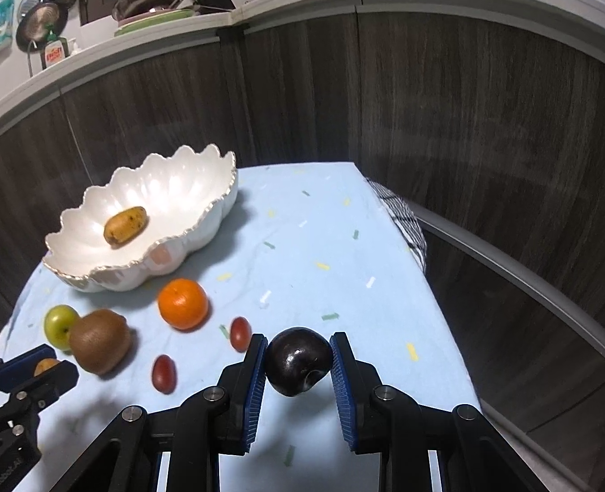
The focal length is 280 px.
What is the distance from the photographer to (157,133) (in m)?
0.548

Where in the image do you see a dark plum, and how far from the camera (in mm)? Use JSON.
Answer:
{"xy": [299, 361], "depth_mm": 98}

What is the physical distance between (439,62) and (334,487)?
0.436m

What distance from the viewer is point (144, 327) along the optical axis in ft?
0.734

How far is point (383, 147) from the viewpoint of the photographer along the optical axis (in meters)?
0.414

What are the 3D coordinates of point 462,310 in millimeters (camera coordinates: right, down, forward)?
(289, 109, 429)

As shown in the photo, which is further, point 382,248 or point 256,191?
point 256,191

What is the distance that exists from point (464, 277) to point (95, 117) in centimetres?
78.6

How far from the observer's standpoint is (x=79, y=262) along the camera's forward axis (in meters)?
0.278

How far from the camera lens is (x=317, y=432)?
0.147 meters

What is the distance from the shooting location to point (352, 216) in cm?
32.1

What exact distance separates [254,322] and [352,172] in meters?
0.280

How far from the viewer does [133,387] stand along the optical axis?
175mm

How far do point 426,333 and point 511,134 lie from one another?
259 millimetres

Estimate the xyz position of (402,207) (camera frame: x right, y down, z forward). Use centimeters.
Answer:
(12.7, -5.0, 33.7)

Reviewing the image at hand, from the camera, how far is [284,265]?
27.1 cm

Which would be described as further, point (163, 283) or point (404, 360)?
point (163, 283)

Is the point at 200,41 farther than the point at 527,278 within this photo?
Yes
